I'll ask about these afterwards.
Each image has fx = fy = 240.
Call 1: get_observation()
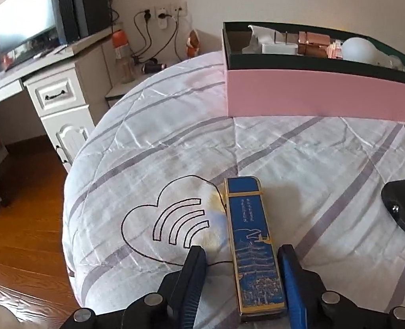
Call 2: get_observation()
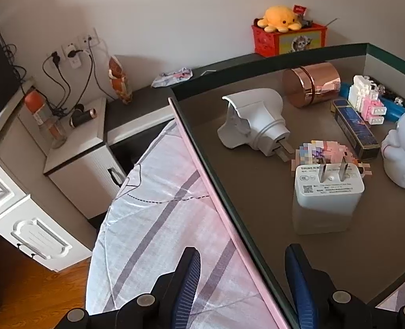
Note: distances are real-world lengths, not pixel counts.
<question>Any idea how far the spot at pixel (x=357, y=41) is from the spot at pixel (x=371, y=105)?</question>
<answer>Approx. 1.625 m</answer>
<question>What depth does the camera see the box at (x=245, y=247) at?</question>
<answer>Approx. 0.106 m</answer>
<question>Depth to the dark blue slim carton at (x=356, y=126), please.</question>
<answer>Approx. 0.192 m</answer>
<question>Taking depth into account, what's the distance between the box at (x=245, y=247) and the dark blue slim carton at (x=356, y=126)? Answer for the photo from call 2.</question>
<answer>Approx. 0.167 m</answer>
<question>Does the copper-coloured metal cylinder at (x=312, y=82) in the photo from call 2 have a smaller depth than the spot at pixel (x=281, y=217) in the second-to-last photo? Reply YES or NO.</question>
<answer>NO</answer>
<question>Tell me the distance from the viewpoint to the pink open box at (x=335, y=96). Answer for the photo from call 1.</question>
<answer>Approx. 0.198 m</answer>
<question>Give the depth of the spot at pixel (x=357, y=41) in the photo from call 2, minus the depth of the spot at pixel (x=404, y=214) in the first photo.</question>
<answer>1.179 m</answer>
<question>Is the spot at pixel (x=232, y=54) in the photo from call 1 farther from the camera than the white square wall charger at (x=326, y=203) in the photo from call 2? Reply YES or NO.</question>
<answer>YES</answer>
